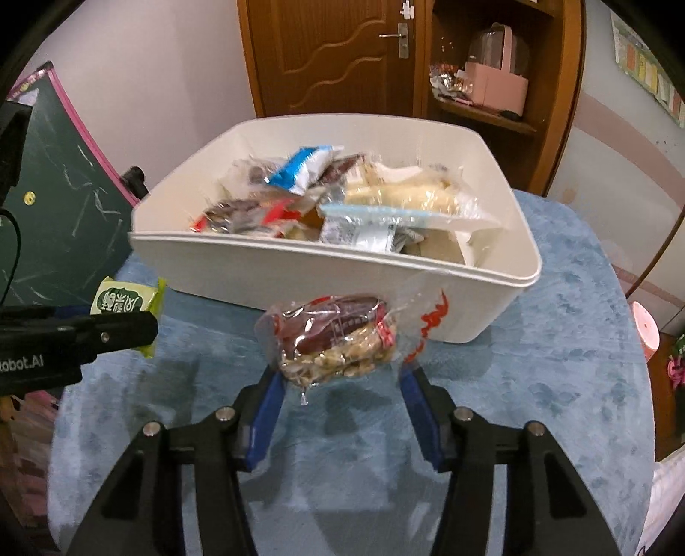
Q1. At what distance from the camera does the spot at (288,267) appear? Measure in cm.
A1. About 14.0 centimeters.

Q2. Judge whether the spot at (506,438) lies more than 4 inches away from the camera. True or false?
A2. false

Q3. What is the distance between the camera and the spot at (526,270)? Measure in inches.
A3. Looks like 4.8 inches.

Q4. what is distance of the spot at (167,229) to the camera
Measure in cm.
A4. About 21.5 centimeters.

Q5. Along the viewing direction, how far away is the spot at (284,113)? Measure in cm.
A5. Roughly 114.5 centimeters from the viewpoint.

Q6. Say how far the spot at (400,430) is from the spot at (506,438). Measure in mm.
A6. About 93 millimeters.

